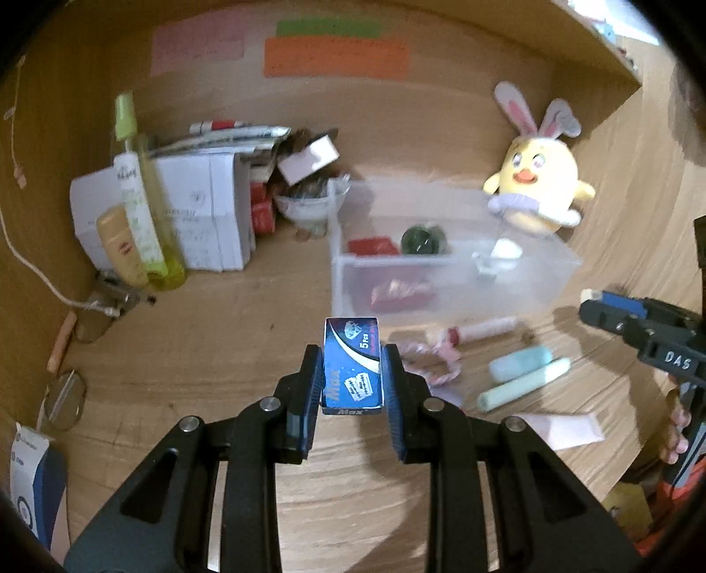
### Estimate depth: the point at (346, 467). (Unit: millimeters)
143 millimeters

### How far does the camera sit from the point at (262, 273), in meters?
0.285 meters

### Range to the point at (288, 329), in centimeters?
22.9 centimeters

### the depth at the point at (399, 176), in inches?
16.6 inches

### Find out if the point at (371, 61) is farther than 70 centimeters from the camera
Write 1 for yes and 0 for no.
0

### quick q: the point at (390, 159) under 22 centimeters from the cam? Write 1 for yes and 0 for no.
0

